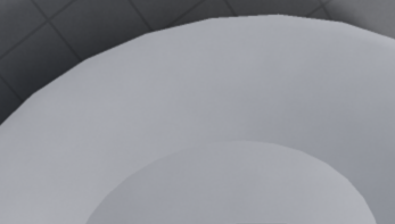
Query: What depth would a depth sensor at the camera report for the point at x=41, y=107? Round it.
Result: 14 cm.
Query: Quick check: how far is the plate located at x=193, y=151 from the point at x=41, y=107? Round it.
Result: 5 cm.
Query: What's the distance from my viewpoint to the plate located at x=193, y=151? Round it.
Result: 17 cm.
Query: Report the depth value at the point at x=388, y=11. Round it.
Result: 17 cm.
